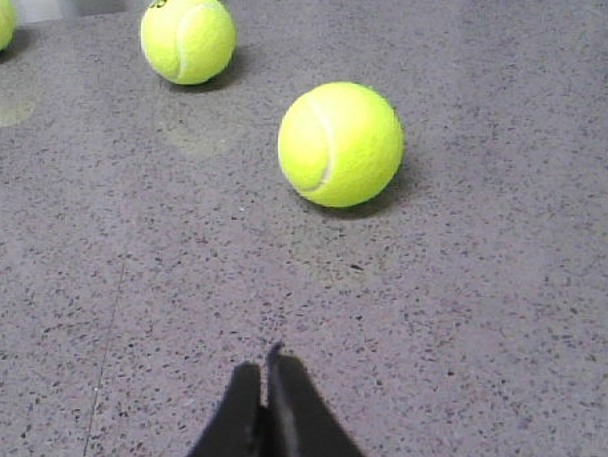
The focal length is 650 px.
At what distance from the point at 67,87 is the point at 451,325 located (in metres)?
0.367

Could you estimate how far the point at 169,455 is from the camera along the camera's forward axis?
10.16 inches

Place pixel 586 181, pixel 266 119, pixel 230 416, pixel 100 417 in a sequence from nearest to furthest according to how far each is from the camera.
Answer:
1. pixel 230 416
2. pixel 100 417
3. pixel 586 181
4. pixel 266 119

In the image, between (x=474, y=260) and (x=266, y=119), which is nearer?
(x=474, y=260)

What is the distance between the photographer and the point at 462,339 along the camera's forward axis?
295 mm

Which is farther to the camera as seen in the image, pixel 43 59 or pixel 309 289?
pixel 43 59

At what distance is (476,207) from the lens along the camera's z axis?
36.4cm

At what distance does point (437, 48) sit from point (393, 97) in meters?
0.082

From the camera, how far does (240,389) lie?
101 mm

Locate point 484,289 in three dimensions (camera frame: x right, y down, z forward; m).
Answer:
(0.086, 0.029, 0.317)

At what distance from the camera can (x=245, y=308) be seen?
1.040 feet

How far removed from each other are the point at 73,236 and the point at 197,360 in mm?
125

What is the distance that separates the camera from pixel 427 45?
20.43 inches

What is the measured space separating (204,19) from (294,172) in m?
0.177

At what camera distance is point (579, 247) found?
0.335 metres

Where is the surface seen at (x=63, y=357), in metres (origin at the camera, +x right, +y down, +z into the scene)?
(-0.113, 0.060, 0.300)

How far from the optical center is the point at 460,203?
0.368 meters

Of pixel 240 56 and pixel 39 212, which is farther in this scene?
pixel 240 56

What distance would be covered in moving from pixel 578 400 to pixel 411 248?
10.8 centimetres

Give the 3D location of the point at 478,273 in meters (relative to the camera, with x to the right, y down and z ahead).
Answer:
(0.085, 0.022, 0.325)

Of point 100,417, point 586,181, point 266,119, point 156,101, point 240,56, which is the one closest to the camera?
point 100,417

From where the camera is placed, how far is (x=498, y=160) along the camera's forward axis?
15.62 inches

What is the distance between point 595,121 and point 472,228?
132mm
